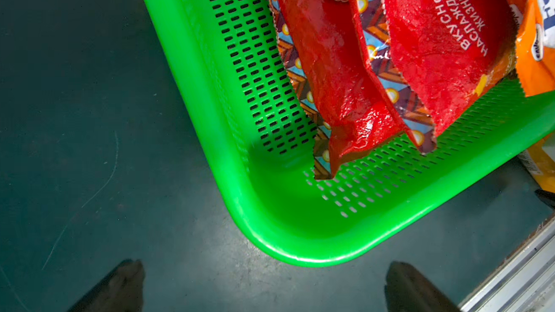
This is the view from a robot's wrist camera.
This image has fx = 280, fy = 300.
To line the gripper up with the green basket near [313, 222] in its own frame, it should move 3.2 cm to the right and 5.4 cm down.
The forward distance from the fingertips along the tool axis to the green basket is 7.6 cm.
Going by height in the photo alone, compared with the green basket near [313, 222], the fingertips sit lower.
